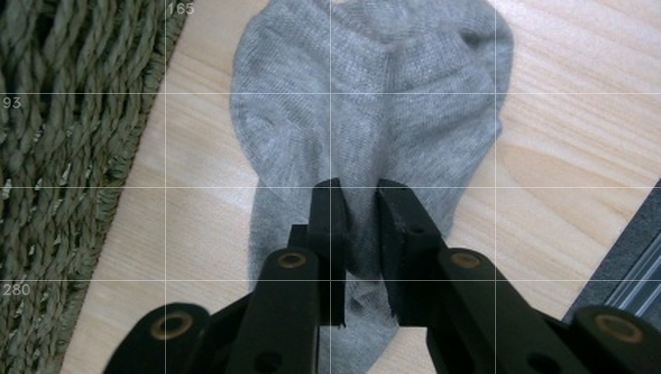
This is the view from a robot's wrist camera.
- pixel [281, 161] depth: 107 mm
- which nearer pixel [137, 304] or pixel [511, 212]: pixel [511, 212]
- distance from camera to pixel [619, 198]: 128 mm
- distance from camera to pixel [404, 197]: 90 mm
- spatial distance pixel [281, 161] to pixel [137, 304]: 110 mm
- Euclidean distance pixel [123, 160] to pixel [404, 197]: 113 mm
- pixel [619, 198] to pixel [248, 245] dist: 148 mm
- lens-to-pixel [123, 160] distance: 136 mm
